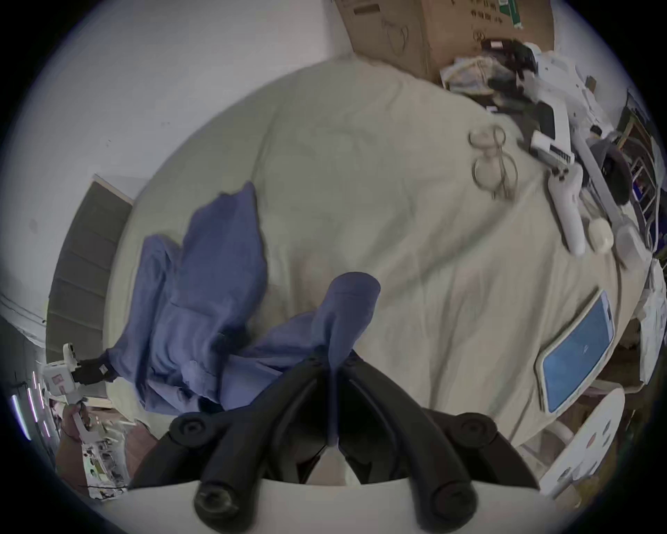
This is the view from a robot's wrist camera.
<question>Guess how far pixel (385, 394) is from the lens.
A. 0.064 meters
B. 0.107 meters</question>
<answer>A</answer>
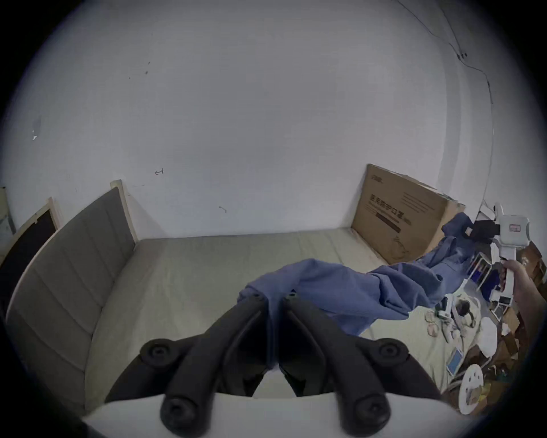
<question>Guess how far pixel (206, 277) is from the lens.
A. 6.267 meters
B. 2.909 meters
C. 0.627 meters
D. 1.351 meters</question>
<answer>C</answer>
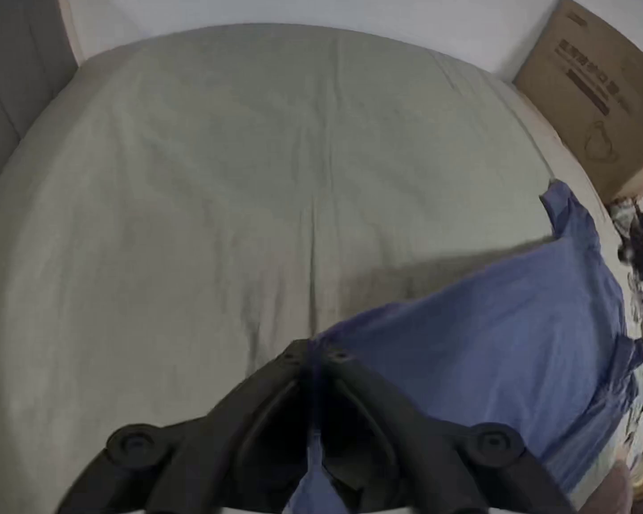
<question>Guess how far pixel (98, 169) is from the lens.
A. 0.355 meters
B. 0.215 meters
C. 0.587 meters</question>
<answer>B</answer>
